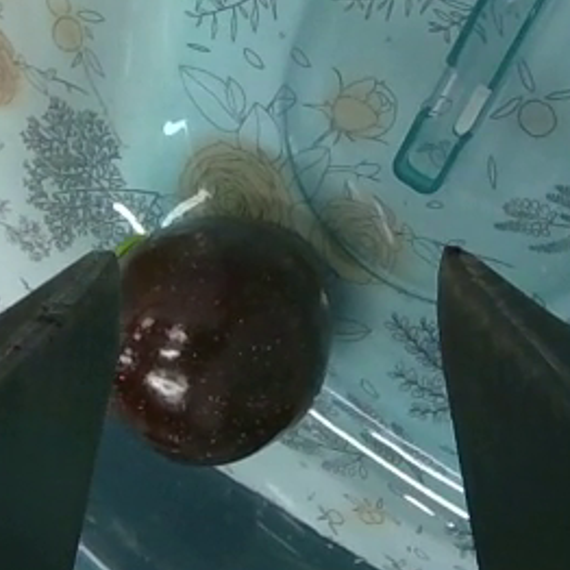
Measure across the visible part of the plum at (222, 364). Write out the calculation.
Real span ≈ 6.3 cm
Opposite edges: (217, 463), (230, 218)
Apparent span = √((230 - 217)² + (463 - 218)²) = 245 px
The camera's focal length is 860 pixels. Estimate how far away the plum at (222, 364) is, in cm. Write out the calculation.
Depth = focal length × real span / apparent span = 860 × 6.3 / 245 = 22.1 cm
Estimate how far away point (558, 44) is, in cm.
19.7
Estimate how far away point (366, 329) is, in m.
0.252
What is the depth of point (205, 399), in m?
0.208
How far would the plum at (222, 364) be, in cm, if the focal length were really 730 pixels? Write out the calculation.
Depth = focal length × real span / apparent span = 730 × 6.3 / 245 = 18.8 cm
